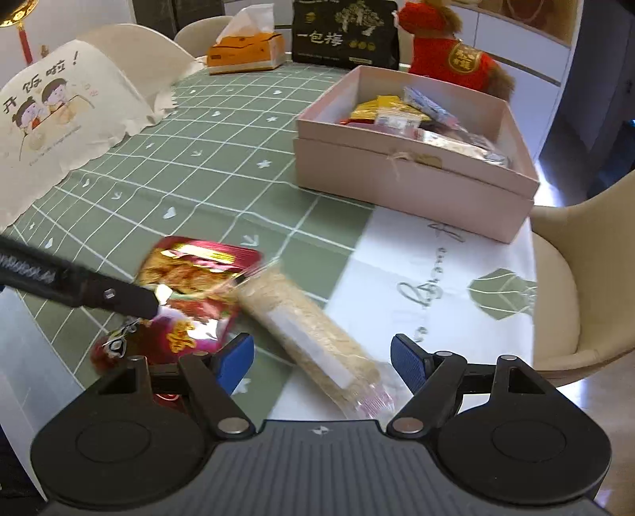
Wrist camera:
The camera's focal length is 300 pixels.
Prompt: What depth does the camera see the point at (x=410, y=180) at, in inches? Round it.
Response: Maybe 8 inches.

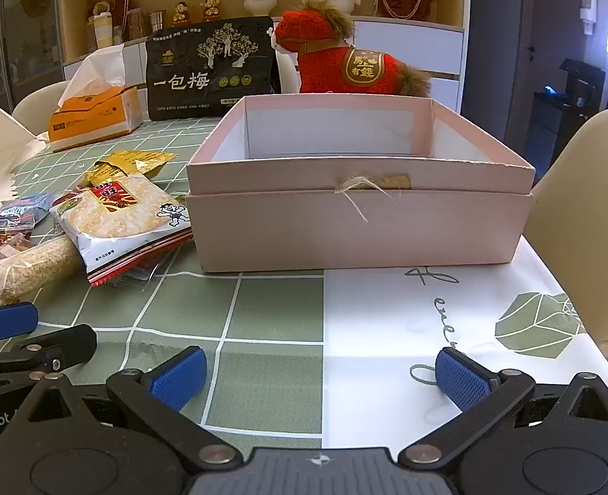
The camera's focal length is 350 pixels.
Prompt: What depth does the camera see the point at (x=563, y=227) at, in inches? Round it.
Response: Maybe 24 inches.

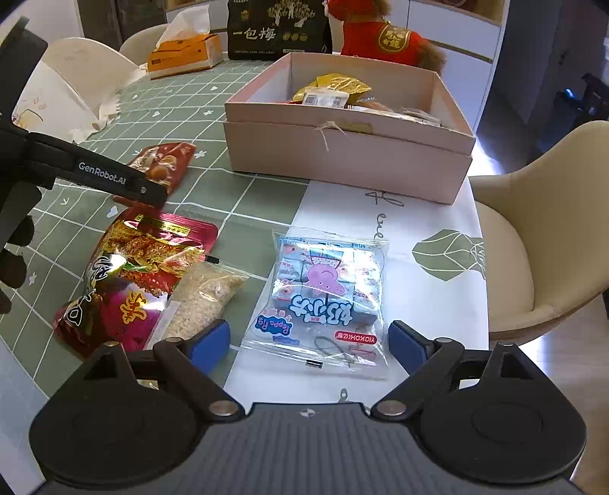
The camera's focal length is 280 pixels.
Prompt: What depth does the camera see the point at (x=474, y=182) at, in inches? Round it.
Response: Maybe 28 inches.

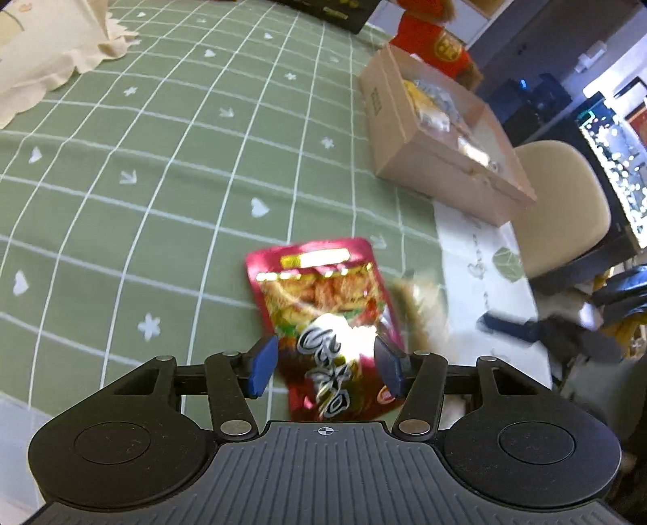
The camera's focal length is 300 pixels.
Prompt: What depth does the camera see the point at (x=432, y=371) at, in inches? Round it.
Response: Maybe 3 inches.

